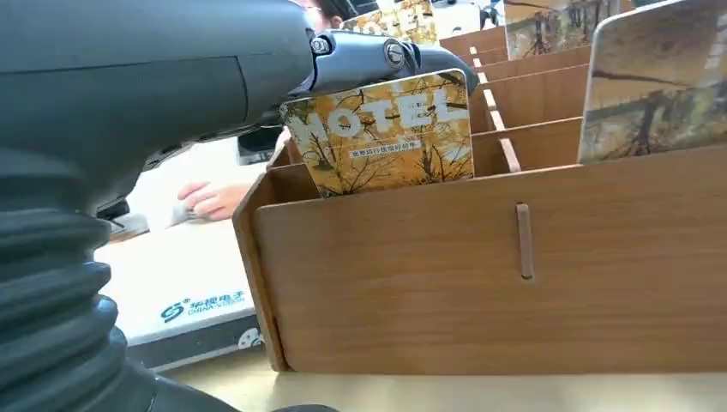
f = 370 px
Prompt: What is the distance between the camera and the hotel card @ [381, 134]? Round it. Answer in a sentence.
Response: Seen from the camera, the hotel card @ [381, 134] lies at a depth of 0.12 meters.

Prompt: Any idea how far the surface at [199, 366] is from the hotel card @ [381, 134]? Round it. Answer in a sentence.
Response: In the real scene, the surface at [199, 366] and the hotel card @ [381, 134] are separated by 0.14 meters, point to point.

Prompt: what depth is the surface at [402, 186] at
Round it. Answer in a sentence.
Response: The z-distance from the camera to the surface at [402, 186] is 0.13 meters.

